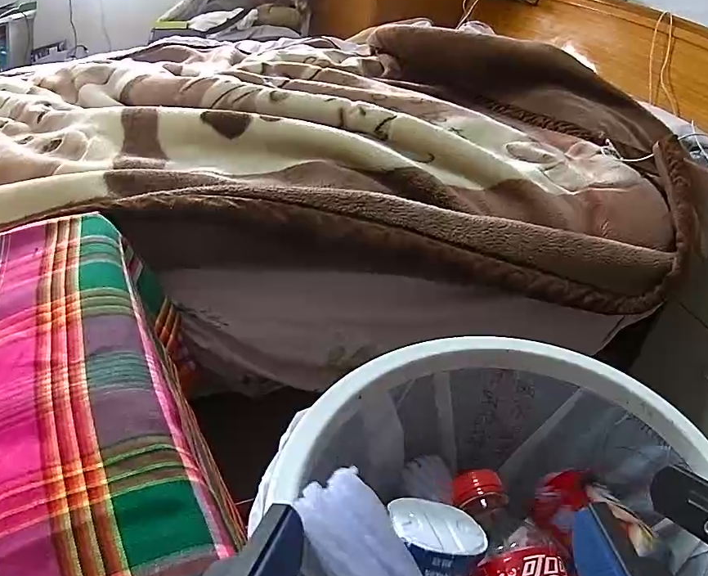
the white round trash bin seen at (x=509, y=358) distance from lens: 26.9 cm
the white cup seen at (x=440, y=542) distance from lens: 17.9 cm
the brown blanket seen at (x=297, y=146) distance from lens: 60.8 cm
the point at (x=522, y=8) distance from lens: 155.2 cm
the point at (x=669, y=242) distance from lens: 65.8 cm
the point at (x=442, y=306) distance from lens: 54.4 cm
